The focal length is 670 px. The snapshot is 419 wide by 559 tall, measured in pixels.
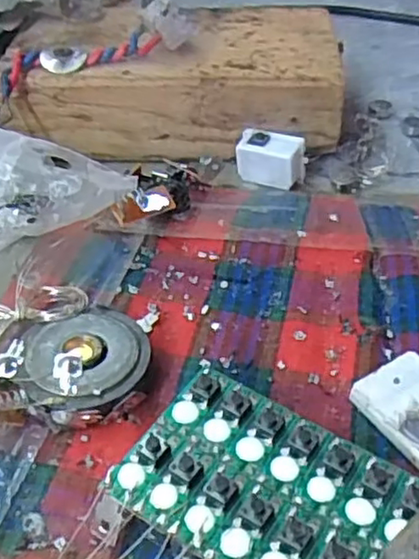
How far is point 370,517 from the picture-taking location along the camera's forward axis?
0.151 meters

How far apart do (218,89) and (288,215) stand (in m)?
0.059

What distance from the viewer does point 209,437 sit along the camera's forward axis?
0.166 m

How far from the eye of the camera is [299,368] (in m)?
0.200

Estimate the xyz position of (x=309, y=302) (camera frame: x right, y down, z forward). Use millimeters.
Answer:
(33, 8, 222)

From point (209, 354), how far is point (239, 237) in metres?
0.056

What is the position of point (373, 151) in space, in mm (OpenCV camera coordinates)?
(71, -56, 291)

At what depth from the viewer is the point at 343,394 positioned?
0.193m

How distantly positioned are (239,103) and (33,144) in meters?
0.091

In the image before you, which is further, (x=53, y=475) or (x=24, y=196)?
(x=24, y=196)

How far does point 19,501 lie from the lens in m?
0.168

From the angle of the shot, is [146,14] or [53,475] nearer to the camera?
[53,475]

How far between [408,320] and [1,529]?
132 mm

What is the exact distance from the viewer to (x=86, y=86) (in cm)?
26.7

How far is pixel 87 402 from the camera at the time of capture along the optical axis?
7.03 inches

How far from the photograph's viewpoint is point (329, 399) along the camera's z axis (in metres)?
0.192

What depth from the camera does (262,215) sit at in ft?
0.838

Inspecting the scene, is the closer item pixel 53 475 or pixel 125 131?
pixel 53 475

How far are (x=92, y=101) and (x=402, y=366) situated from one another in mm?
162

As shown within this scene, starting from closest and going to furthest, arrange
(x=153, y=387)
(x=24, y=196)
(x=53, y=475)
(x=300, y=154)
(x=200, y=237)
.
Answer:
(x=53, y=475) < (x=153, y=387) < (x=24, y=196) < (x=200, y=237) < (x=300, y=154)

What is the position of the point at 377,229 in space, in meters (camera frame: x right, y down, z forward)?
(0.062, -0.018, 0.247)

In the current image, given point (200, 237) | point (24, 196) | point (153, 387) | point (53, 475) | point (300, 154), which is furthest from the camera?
point (300, 154)

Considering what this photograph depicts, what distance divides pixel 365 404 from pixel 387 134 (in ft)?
0.531
